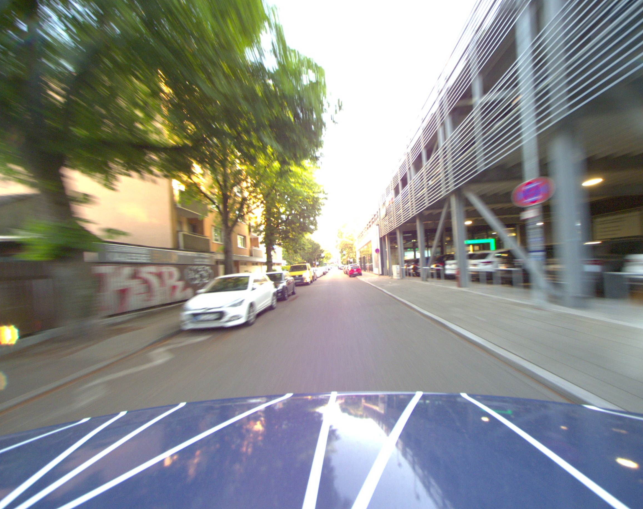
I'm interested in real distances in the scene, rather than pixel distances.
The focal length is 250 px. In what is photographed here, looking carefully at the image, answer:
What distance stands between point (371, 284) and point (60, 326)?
16.1m

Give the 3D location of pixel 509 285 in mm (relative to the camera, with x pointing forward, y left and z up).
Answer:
(9936, -7793, -1289)

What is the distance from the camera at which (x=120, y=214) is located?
15.9 metres

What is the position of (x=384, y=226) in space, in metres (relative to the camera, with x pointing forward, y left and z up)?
(26.03, -6.60, 2.90)

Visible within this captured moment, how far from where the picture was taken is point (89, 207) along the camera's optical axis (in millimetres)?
7083

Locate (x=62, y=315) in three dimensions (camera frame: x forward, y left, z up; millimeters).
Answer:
(6050, 5891, -1414)

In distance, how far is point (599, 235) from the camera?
740 inches

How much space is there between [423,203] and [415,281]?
5314 millimetres

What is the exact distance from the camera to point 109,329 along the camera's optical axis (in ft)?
25.8

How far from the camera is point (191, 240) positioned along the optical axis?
56.5 ft

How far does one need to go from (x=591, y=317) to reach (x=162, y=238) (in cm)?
1879

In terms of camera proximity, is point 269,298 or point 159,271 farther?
point 159,271

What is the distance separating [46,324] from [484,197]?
20.2 metres

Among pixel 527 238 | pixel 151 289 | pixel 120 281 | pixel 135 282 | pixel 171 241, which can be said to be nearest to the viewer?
pixel 120 281

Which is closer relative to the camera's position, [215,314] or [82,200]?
[215,314]

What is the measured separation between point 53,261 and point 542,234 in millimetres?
38359

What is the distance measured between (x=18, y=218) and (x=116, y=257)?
655cm

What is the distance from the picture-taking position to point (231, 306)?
21.3 ft

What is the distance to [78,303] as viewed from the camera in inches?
242

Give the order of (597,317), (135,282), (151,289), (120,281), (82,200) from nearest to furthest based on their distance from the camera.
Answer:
(597,317) → (82,200) → (120,281) → (135,282) → (151,289)

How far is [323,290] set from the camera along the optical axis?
53.8 feet

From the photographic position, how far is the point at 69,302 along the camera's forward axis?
6.08m

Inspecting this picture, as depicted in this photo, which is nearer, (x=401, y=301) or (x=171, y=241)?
(x=401, y=301)
